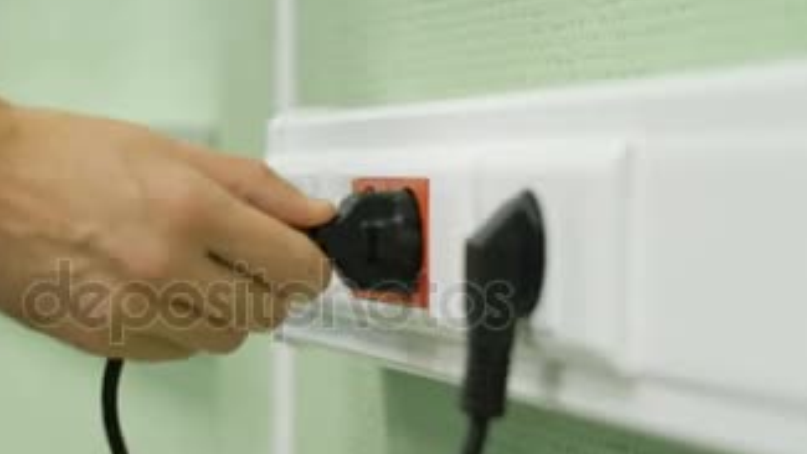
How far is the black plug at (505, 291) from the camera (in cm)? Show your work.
Opposite edges: (505, 202), (500, 416)
Real size ≈ 6.5 cm
Size in the image = √((505 − 500)² + (416 − 202)²) = 214 px
Focal length ≈ 1310 px
Depth = focal length × real size ÷ size in the image = 1310 × 6.5 ÷ 214 = 39.8 cm
